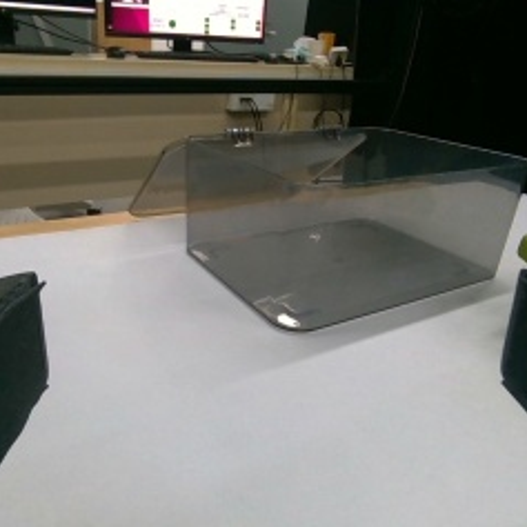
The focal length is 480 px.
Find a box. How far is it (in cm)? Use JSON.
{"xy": [350, 221], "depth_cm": 29.3}
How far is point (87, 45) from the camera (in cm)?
197.3
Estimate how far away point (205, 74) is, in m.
1.51
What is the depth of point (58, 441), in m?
0.22
